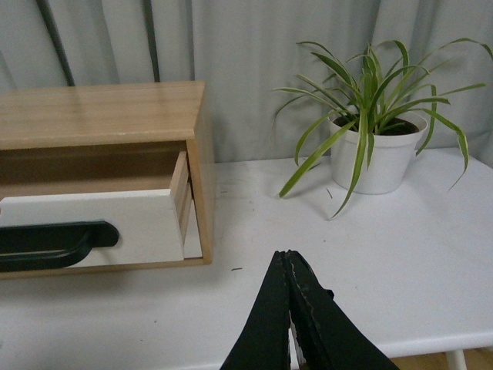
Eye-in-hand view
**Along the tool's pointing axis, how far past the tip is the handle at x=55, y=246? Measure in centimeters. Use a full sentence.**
In the pointing direction, the distance still to close between the jaws and the handle at x=55, y=246 is 11.6 cm.

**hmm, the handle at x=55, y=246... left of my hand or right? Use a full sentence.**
The side of the gripper that the handle at x=55, y=246 is on is the left.

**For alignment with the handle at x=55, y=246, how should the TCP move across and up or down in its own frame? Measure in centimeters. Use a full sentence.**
To line the gripper up with the handle at x=55, y=246 in its own frame, it should move 16.5 cm to the left and 9.6 cm down.

